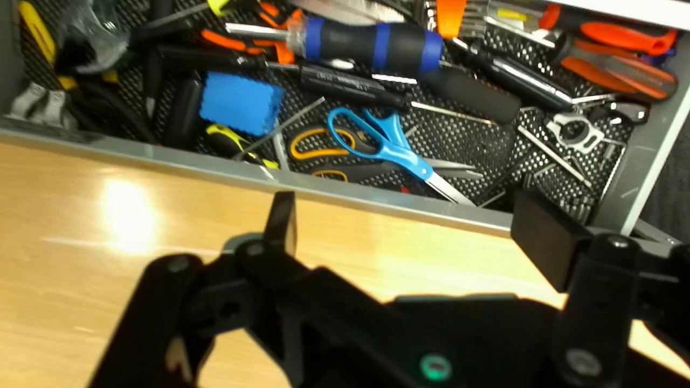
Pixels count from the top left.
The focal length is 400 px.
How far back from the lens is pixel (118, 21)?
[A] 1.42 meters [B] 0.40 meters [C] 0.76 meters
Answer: B
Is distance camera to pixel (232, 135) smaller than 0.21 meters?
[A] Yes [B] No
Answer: B
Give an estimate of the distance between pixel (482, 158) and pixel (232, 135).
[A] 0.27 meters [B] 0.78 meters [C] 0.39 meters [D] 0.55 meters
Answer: A
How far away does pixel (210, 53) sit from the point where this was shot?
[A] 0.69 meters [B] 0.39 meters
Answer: B
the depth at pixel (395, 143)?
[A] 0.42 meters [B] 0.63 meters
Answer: A
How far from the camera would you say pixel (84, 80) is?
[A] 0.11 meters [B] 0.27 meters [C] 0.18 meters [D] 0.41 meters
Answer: D
